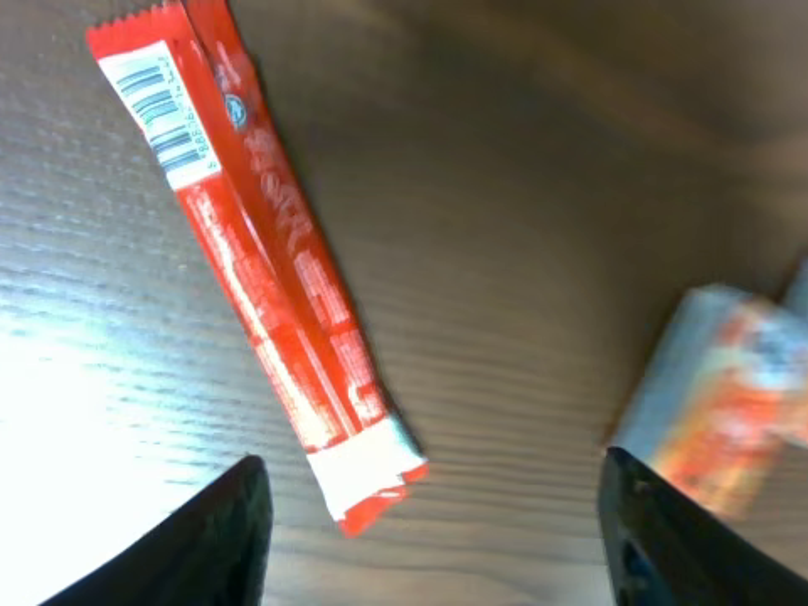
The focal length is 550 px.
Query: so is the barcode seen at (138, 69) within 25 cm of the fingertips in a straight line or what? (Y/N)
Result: Y.
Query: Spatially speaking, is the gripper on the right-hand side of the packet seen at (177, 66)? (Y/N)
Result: Y.
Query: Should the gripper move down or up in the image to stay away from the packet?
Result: down
